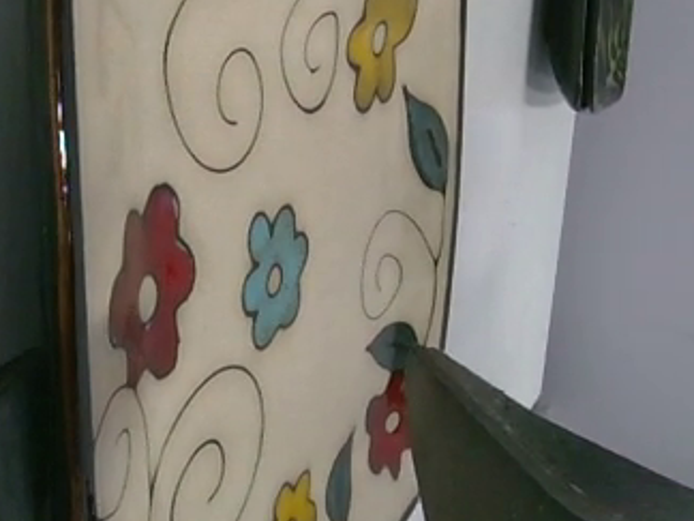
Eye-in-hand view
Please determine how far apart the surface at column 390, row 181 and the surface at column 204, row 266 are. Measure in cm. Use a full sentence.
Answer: A string stretched from the surface at column 390, row 181 to the surface at column 204, row 266 would measure 11 centimeters.
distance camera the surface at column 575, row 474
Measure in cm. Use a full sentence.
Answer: The distance between the lens and the surface at column 575, row 474 is 9 centimeters.
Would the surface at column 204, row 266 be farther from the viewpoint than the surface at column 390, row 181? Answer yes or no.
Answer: No
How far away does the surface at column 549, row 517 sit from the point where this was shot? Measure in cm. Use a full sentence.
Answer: The range from the camera to the surface at column 549, row 517 is 8 centimeters.
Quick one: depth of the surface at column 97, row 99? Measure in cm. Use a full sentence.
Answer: The distance from the camera to the surface at column 97, row 99 comes out to 13 centimeters.
